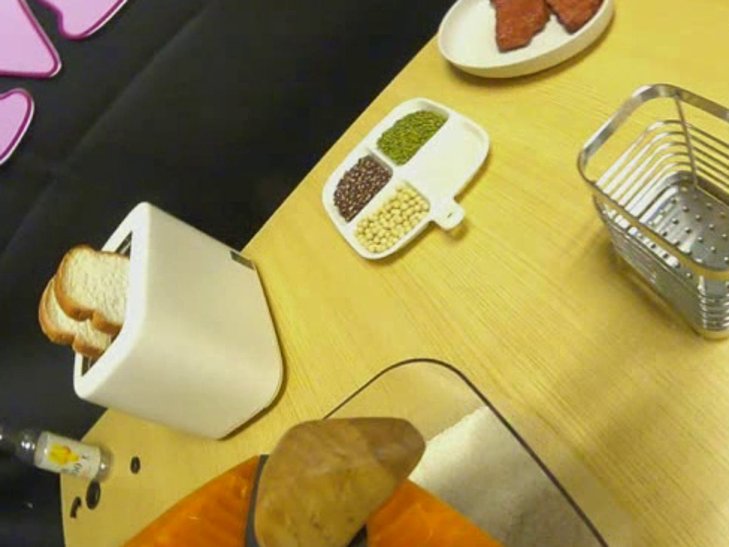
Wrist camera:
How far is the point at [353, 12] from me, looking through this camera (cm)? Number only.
60.4
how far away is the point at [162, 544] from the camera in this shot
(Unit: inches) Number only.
3.1
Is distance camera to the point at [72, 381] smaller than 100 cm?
yes
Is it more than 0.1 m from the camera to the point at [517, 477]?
yes
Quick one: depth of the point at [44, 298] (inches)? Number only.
13.4
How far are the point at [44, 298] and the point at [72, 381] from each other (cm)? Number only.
39.6
